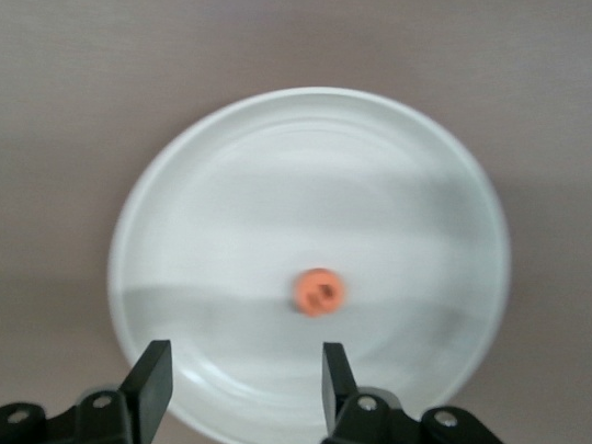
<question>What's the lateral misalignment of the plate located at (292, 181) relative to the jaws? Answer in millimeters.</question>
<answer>19 right</answer>
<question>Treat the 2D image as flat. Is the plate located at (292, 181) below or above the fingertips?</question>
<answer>above</answer>
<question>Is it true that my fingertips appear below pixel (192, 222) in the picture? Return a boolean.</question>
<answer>true</answer>
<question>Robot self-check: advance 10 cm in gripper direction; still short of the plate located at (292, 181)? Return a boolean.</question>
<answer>false</answer>
